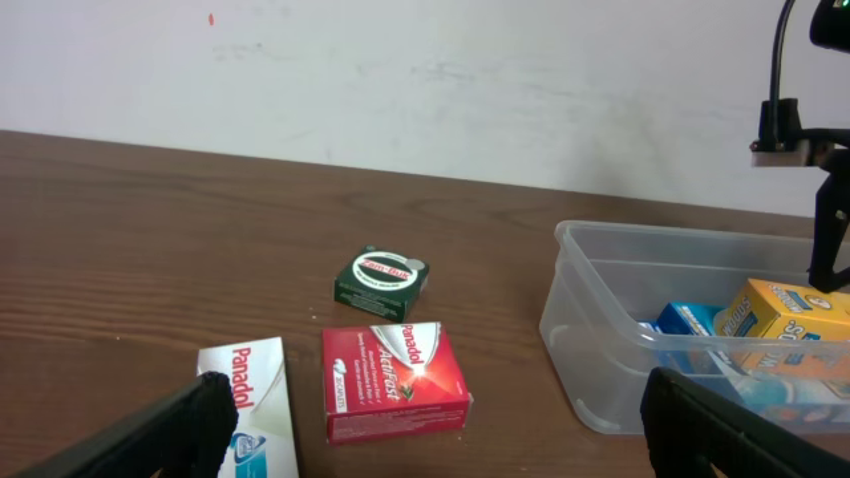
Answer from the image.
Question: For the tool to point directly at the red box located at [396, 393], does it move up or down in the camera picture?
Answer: down

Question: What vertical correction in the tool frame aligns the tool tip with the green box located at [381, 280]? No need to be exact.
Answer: 116 millimeters down

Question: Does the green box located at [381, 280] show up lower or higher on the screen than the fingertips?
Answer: higher

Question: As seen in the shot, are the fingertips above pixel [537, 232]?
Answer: nope

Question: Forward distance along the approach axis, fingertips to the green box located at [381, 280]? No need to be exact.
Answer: 238 millimeters

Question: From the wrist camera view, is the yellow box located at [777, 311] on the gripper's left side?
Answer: nope

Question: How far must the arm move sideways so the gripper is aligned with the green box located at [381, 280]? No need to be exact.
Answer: 39 millimeters to the left

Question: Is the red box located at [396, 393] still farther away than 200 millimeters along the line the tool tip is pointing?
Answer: nope

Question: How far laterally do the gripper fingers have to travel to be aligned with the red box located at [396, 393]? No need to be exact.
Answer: 19 millimeters to the left

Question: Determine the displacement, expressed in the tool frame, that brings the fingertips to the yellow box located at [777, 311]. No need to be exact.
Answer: 245 millimeters to the right, 104 millimeters down, 177 millimeters forward

